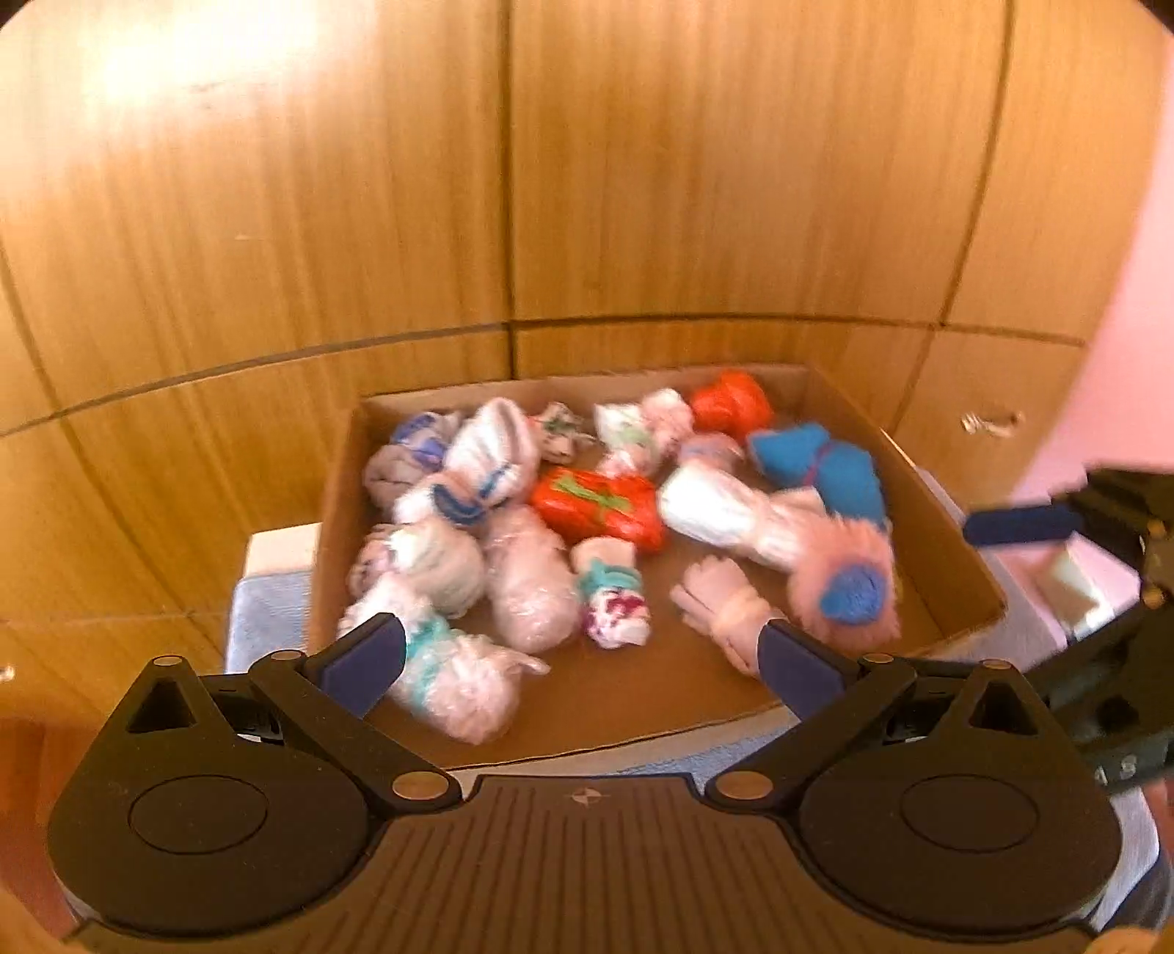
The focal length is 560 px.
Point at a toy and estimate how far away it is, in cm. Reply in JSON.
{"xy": [580, 505], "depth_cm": 27.1}
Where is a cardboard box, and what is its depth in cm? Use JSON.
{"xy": [596, 697], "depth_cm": 23.0}
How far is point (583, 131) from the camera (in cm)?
23.2
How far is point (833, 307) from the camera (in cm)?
33.7
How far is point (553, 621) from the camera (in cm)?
22.6
